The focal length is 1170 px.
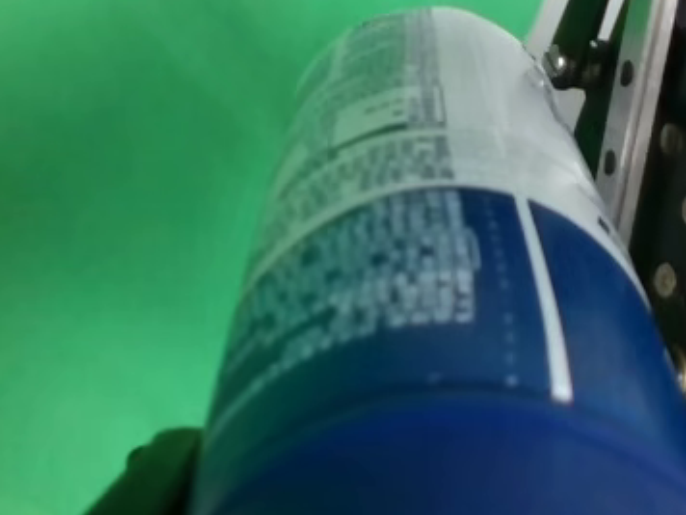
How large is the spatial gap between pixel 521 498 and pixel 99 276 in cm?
37.3

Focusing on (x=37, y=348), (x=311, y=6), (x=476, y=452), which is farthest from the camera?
(x=311, y=6)

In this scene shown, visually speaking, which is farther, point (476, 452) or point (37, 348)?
point (37, 348)

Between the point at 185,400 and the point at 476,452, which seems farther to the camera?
the point at 185,400

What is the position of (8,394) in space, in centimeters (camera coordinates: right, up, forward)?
(-11.5, -4.7, 41.5)

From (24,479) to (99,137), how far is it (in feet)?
0.41

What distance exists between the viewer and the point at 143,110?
1.474 ft

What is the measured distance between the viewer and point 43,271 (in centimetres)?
42.3

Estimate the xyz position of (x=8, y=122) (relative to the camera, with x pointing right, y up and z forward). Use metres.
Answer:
(-0.115, 0.047, 0.410)

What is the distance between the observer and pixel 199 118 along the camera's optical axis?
46.9cm

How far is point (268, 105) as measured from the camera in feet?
1.62

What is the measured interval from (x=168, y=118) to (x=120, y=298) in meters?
0.07

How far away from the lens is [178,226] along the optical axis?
1.523ft

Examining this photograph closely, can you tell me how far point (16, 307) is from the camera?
1.366 feet

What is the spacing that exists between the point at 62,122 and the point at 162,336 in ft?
0.30

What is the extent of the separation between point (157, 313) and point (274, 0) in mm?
141

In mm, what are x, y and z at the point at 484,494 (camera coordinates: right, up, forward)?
(10, -16, 82)

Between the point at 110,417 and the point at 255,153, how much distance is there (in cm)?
12.3

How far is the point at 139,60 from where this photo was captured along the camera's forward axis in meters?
0.45

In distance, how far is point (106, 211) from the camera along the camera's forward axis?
0.44 metres

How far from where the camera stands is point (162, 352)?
461mm

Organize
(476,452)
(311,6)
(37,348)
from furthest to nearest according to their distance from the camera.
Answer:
1. (311,6)
2. (37,348)
3. (476,452)
